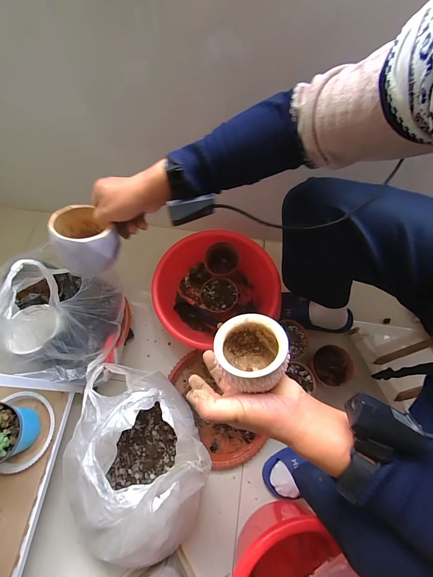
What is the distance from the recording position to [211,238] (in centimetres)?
89.0

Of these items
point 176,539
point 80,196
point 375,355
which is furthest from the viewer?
point 80,196

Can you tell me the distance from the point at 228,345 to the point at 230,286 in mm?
479

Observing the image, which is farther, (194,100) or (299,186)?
(194,100)

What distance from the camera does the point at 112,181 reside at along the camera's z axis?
45.0cm

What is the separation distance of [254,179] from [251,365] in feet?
0.927

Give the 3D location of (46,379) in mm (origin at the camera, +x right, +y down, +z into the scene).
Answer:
(-351, 188, 594)

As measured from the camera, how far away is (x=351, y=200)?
49.2 cm

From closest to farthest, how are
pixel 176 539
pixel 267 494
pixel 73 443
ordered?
pixel 73 443 < pixel 176 539 < pixel 267 494

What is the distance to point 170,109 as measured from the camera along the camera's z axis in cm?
106.5

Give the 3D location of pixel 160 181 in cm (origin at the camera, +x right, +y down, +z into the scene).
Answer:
(-8.2, -15.5, 41.7)

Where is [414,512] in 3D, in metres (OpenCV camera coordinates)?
(0.183, 0.208, 0.266)

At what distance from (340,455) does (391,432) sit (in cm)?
5.6

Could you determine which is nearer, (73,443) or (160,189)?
(160,189)

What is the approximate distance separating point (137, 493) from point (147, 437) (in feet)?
0.551

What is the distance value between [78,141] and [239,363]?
1046 millimetres

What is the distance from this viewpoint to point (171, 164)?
39.5 centimetres

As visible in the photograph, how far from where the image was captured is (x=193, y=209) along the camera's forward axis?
0.431 m

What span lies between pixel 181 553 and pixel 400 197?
2.866 feet

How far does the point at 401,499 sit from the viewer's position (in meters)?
0.268

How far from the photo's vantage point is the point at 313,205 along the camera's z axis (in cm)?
50.8

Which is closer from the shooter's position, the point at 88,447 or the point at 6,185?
the point at 88,447

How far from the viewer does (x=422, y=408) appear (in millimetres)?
436
